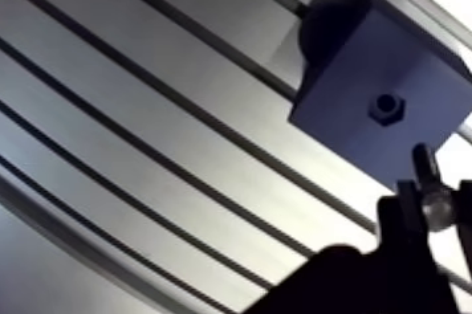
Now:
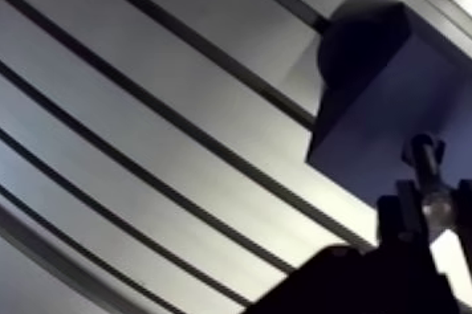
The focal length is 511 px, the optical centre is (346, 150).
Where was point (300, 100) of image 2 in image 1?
[285, 77]
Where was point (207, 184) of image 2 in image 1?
[205, 157]
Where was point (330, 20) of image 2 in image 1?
[309, 6]
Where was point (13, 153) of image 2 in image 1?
[29, 136]
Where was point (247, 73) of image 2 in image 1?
[238, 55]
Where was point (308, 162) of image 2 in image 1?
[289, 120]
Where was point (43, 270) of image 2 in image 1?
[54, 246]
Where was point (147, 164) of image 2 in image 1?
[151, 140]
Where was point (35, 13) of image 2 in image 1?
[51, 8]
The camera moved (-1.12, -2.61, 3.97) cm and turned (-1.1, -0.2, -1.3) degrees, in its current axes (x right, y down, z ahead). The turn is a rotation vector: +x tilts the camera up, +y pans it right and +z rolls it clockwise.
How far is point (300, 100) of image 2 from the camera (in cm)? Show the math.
Same point in image 1: (285, 77)
Lens distortion: small
Corrected for the turn = (285, 77) rotated by (1.1, 0.2, 1.3) degrees = (288, 66)
Parallax in y = 66 - 100 = -34 px
Pixels from centre = 66 - 150 = -84 px
Depth = (focal length * move down - pixels from centre * move ahead) / parallax = (511 * (-2.61) - (-84) * 3.97) / (-34) = (-1333.71 - (-333.48)) / (-34) = -1000.23 / (-34) = 29.4 cm
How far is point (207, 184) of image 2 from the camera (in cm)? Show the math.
Same point in image 1: (205, 157)
Lens distortion: too large to triangulate
Estimated depth ~ 31.7 cm
